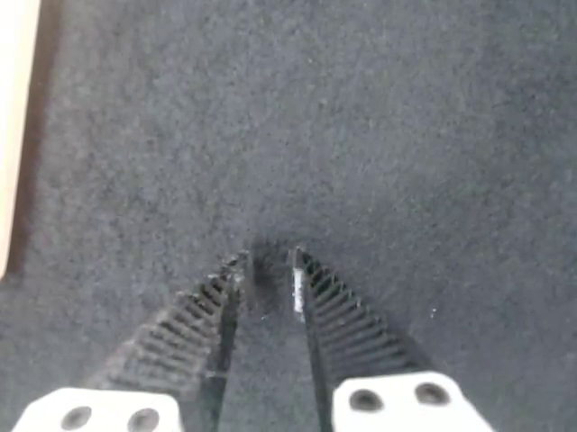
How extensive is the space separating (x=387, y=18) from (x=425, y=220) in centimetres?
6.0

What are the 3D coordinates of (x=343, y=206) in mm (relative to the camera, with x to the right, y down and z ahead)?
(18, -1, 124)

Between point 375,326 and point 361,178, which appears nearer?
point 375,326

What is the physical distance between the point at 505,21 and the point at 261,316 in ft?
0.368

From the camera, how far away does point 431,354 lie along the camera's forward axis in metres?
0.136

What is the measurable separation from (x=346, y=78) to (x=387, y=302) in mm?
70

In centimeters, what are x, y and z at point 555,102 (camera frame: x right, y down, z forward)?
(8.1, -3.2, 12.1)

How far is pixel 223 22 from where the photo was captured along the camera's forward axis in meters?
0.111

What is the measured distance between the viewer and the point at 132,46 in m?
0.111

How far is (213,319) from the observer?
9.3 centimetres

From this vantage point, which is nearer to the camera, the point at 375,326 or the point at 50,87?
the point at 375,326

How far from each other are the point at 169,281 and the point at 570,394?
5.66 inches

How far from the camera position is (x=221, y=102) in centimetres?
11.5

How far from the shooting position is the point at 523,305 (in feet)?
0.442

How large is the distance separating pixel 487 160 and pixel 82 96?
0.387 feet

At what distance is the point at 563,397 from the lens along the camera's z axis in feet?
0.469

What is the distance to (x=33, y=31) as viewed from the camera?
4.25 inches

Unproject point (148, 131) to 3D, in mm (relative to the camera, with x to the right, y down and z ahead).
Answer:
(-38, -22, 116)

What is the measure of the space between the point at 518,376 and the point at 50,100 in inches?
6.71

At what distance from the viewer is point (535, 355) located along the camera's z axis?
0.456ft
